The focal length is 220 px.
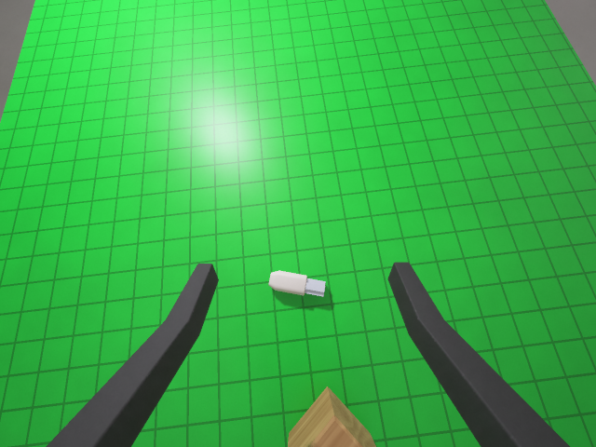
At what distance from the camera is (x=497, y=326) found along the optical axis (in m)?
0.173

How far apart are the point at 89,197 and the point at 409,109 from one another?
1.066 feet

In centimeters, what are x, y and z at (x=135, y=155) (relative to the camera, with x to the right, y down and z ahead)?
(-16.2, -6.8, 22.1)

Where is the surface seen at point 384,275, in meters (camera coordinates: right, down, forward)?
(0.072, 0.043, 0.185)

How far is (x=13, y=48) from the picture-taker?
4.785 ft

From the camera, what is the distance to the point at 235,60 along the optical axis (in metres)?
0.251

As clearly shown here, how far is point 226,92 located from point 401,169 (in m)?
0.198

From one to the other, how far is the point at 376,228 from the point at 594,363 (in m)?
0.183

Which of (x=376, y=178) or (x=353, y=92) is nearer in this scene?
(x=376, y=178)

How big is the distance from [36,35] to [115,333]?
369 mm

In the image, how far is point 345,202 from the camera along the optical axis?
0.203 m

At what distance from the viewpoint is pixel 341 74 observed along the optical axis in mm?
242

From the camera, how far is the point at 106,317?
0.181m

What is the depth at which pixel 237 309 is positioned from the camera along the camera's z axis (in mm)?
181

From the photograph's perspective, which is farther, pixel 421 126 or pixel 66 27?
pixel 66 27

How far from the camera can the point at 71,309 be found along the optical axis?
0.602 ft

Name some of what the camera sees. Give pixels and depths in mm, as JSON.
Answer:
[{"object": "plug", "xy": [296, 283], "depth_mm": 173}]

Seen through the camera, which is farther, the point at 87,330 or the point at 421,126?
the point at 421,126
